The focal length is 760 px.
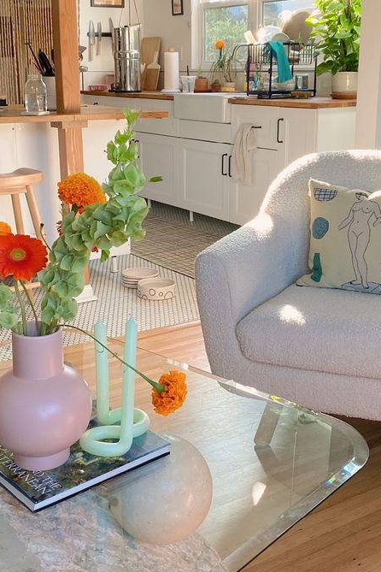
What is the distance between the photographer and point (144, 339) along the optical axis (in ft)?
10.1

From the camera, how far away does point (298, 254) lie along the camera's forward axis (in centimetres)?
241

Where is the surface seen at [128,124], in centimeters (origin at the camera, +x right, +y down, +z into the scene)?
(-9, -24, 111)

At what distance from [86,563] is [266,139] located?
3539 millimetres

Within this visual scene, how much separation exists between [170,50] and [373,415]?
15.5 feet

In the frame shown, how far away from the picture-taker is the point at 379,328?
1.92m

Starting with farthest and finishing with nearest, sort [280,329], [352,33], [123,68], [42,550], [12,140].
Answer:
[123,68] > [352,33] > [12,140] > [280,329] > [42,550]

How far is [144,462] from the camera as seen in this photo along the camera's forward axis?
1.29m

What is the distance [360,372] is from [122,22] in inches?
208

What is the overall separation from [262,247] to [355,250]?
0.28 metres

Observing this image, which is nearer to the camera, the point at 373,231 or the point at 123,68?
the point at 373,231

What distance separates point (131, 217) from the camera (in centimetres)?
108

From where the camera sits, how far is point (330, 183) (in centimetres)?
243

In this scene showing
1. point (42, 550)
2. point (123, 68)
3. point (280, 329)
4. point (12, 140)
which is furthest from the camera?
point (123, 68)

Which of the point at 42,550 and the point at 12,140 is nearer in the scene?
the point at 42,550

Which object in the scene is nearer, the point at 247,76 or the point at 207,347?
the point at 207,347

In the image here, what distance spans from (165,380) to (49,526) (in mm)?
277

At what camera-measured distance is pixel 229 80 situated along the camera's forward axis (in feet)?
18.4

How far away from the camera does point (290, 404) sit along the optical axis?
154 cm

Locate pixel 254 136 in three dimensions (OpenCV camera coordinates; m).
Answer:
(0.38, -0.88, 4.43)

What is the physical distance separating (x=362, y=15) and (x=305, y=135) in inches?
28.6

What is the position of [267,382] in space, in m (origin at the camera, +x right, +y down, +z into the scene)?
(0.21, 0.26, 2.06)

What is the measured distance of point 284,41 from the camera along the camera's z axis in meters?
4.52
